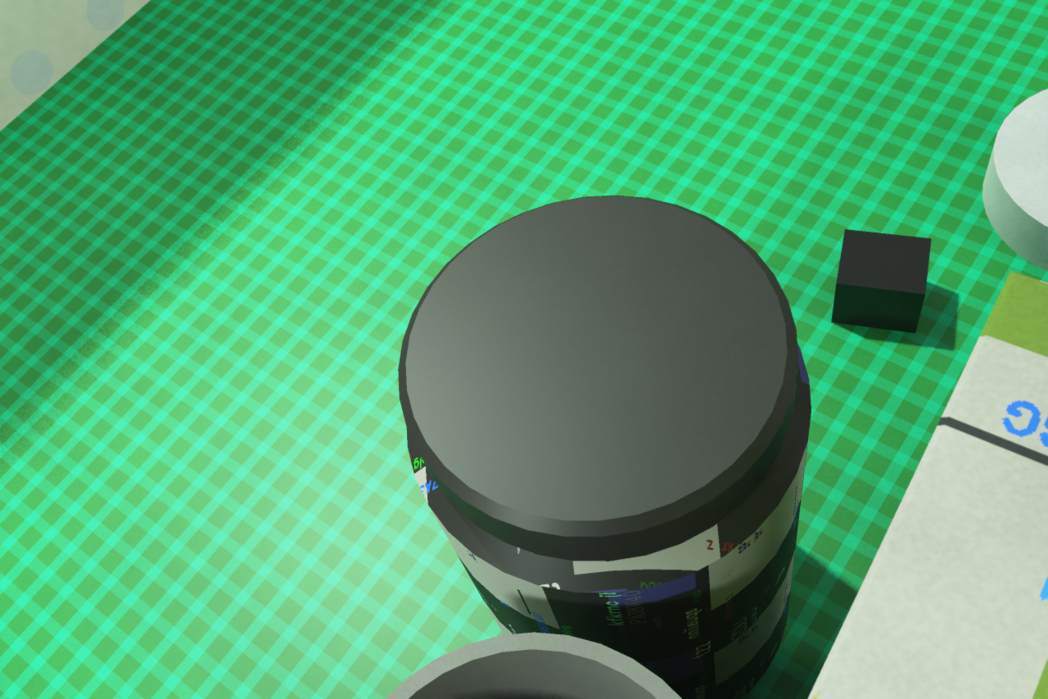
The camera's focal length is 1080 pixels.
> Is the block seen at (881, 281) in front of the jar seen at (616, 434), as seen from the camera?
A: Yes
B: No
B: No
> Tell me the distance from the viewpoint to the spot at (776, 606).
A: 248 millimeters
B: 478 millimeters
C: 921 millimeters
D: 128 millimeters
A: 248 millimeters
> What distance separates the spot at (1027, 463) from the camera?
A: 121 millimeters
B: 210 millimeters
A: 121 millimeters
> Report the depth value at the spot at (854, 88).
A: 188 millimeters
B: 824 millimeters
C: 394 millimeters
C: 394 millimeters
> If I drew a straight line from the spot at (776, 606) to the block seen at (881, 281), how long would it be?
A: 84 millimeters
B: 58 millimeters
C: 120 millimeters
C: 120 millimeters
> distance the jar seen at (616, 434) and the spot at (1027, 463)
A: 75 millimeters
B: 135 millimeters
A: 75 millimeters
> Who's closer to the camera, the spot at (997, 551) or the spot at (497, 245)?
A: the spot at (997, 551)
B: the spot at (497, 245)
A: the spot at (997, 551)
